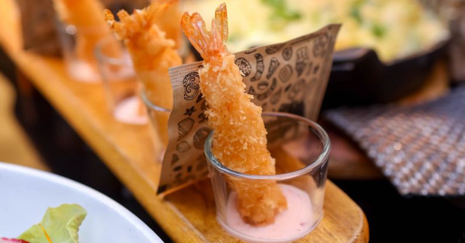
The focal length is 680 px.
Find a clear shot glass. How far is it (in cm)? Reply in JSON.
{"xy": [120, 82], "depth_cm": 48.0}
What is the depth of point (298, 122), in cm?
37.0
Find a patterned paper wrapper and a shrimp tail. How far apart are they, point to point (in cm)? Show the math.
Patterned paper wrapper: at (263, 81), depth ~ 35.3 cm
Shrimp tail: at (206, 36), depth ~ 30.8 cm
Gap in the image plane ~ 3.3 cm
Depth gap = 35.3 - 30.8 = 4.5 cm
Distance = sqrt(gap in the image plane**2 + depth gap**2) = sqrt(3.3**2 + 4.5**2) = 5.6 cm
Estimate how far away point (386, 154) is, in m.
0.425
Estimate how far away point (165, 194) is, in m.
0.375
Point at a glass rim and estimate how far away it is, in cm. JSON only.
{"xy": [278, 176], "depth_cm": 31.8}
